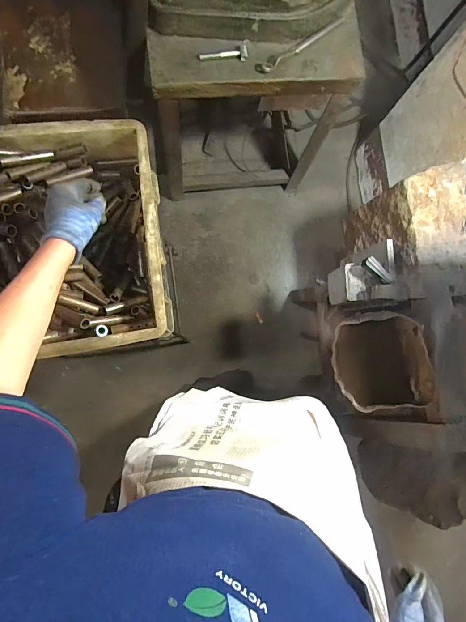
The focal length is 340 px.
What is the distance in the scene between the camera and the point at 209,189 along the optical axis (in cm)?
132.0

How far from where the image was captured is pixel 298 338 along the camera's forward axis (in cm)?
134.6

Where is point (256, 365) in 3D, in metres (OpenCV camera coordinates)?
(0.092, 0.220, 1.352)

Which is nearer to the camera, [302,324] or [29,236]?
[29,236]

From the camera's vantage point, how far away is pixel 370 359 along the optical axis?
2.609 feet

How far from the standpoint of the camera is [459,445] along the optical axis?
61.7 cm

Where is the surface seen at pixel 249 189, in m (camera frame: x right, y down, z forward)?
(0.067, -0.496, 1.376)

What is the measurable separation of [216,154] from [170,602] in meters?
1.45

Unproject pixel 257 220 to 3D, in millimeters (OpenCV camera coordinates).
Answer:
(99, -369, 1372)

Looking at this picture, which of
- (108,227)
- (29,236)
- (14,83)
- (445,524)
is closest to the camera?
(29,236)

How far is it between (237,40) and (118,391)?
3.836ft

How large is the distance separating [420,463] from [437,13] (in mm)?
1436

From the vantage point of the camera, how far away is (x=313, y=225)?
1394 millimetres

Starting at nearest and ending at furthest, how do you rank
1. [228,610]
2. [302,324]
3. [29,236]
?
[228,610]
[29,236]
[302,324]

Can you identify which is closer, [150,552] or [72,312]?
[150,552]

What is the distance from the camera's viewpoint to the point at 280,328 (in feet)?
4.48

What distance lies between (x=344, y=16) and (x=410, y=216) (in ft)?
1.63

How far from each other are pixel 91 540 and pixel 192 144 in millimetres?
1406

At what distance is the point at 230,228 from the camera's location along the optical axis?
135.9 cm

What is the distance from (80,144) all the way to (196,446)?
1.634 feet

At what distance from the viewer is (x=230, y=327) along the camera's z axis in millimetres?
1362

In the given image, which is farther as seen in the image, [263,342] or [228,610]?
[263,342]

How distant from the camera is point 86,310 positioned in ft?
1.73
